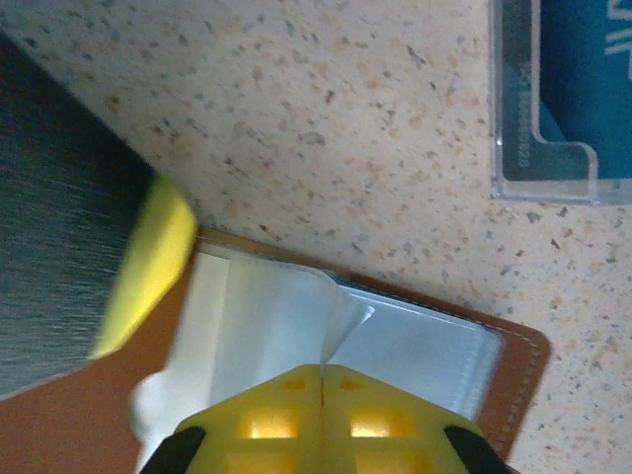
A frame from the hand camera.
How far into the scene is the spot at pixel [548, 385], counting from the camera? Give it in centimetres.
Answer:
Around 12.9 centimeters.
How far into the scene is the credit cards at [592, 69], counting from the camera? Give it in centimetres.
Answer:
Around 8.9 centimeters.
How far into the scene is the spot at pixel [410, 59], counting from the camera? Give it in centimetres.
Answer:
Around 10.6 centimeters.
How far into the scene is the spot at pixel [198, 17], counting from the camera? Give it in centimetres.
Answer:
Around 9.9 centimeters.
